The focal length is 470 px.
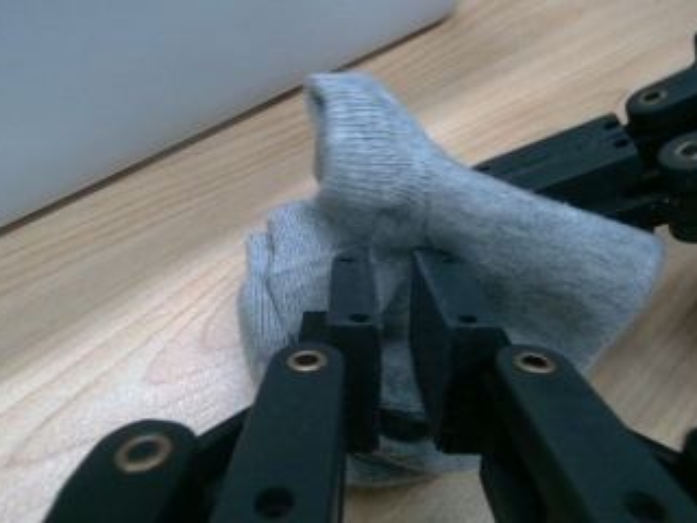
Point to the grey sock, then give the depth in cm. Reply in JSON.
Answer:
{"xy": [473, 242], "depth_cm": 8.6}

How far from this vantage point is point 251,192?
155mm

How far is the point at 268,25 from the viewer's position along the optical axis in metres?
0.156

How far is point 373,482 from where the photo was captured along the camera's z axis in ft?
0.297

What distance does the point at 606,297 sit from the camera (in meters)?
0.077

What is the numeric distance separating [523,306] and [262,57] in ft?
0.415

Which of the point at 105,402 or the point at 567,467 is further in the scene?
the point at 105,402

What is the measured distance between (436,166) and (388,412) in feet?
0.157

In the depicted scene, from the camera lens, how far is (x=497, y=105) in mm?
194

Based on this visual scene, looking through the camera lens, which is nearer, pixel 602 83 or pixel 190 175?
pixel 190 175

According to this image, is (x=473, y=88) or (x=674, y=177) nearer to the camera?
(x=674, y=177)

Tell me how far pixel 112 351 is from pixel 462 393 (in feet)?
0.294

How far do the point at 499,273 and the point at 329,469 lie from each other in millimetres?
50

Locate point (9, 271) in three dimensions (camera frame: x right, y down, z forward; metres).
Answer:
(-0.095, 0.003, 0.131)

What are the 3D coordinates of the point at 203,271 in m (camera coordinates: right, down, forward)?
(-0.041, 0.003, 0.135)

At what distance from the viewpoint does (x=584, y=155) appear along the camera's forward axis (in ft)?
0.298

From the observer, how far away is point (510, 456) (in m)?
0.064

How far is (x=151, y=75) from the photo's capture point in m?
0.137
